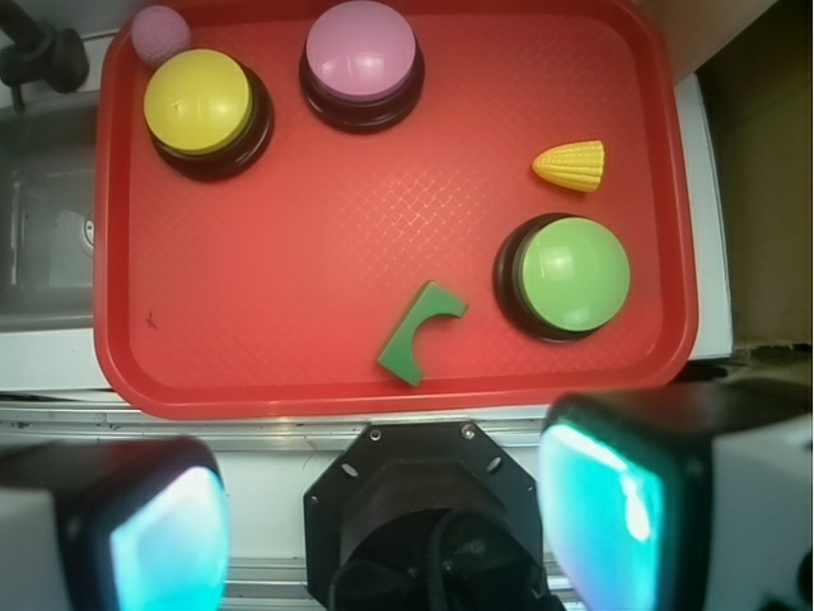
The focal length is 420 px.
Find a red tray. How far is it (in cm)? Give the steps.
Position in the image: (294, 253)
Edge pixels: (96, 209), (687, 209)
Size in pixels = 687 − 96 = 591 px
Physical size ≈ 42.6 cm
Distance = focal length × physical size ÷ size in pixels = 420 × 42.6 ÷ 591 = 30.3 cm
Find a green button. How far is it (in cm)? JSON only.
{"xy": [574, 273], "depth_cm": 26.4}
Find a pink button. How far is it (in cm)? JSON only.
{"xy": [361, 52], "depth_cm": 26.9}
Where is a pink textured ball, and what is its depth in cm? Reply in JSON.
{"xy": [160, 31], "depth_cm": 27.9}
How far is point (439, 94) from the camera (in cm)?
30.9
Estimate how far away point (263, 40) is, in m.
0.31
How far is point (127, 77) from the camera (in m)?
0.30
